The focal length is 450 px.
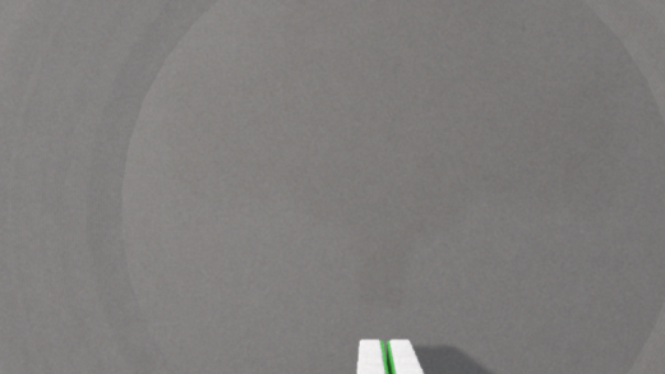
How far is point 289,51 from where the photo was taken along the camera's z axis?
0.127 m

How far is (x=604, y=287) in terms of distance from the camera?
0.394 ft

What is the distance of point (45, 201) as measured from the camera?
0.402 feet

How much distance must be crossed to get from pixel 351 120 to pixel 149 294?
0.074m

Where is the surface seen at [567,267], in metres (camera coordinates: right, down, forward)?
(0.063, 0.022, 0.121)

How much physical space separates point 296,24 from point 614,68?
8.7cm

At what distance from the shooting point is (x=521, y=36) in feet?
0.407

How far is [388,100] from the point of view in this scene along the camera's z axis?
125 millimetres

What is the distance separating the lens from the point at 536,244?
12.1 centimetres

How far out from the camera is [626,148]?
0.121m

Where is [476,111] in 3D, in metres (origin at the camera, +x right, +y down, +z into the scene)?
(0.039, -0.021, 0.124)

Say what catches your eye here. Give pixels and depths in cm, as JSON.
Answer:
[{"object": "plate", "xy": [332, 193], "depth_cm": 12.5}]

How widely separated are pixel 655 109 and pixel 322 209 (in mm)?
93

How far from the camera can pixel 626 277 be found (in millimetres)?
120

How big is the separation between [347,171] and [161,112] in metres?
0.055
